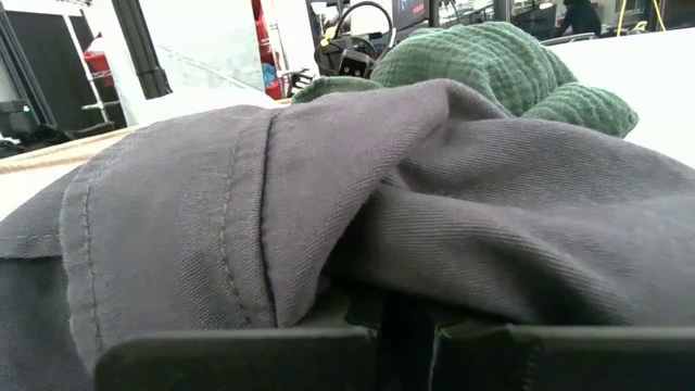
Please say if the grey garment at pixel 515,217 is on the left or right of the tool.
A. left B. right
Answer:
B
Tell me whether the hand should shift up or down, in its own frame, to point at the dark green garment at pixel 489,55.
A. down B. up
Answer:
B
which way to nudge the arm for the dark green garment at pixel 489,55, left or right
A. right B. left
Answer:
A
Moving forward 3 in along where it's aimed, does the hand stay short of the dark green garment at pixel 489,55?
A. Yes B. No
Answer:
A
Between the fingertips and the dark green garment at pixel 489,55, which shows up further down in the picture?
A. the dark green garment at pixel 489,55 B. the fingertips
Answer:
B
